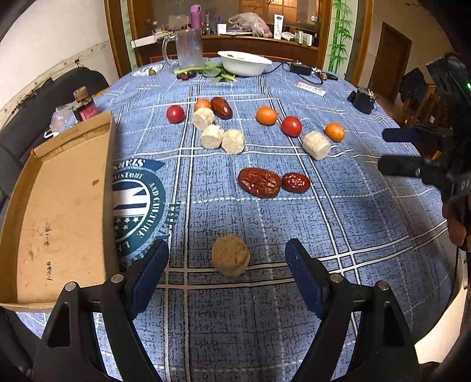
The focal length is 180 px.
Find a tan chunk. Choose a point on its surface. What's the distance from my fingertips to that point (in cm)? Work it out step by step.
Where the fingertips would meet: at (226, 239), depth ≈ 13.1 cm
Tan chunk: at (230, 255), depth ≈ 12.1 cm
Ahead = object depth − fingertip depth = 12.1 − 13.1 = -1.0 cm
Right of the fingertips ≈ 0.3 cm
Down from the fingertips ≈ 0.9 cm
Total distance = √(ahead² + right² + down²) = √((-1.0)² + 0.3² + 0.9²) = 1.4 cm
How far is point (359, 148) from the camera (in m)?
0.243
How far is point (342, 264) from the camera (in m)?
0.135
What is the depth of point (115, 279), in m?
0.065
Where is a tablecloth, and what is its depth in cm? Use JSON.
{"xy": [338, 223], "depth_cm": 16.1}
